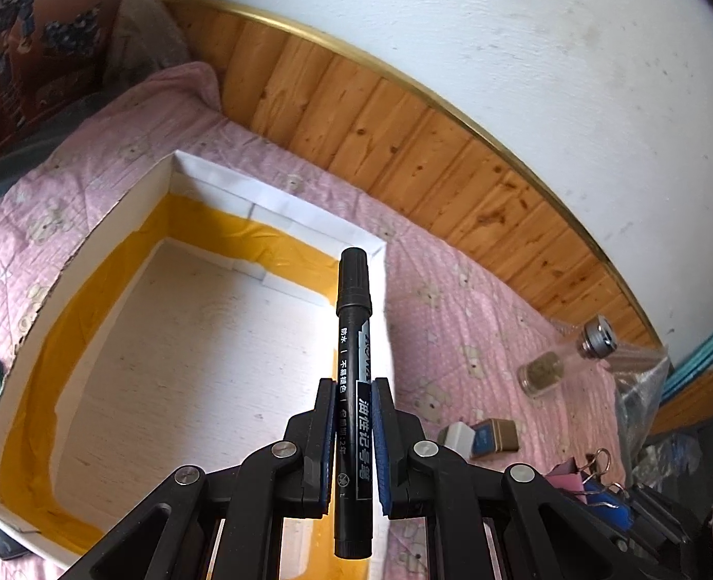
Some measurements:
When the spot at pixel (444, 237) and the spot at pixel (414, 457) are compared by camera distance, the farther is the spot at pixel (444, 237).
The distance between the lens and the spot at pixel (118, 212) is 0.17 meters.
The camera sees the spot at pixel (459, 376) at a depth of 0.42 meters.
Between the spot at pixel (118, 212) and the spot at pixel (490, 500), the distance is 0.26 meters.
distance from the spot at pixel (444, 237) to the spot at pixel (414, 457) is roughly 0.59 meters
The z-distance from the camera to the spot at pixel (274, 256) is 0.32 meters.
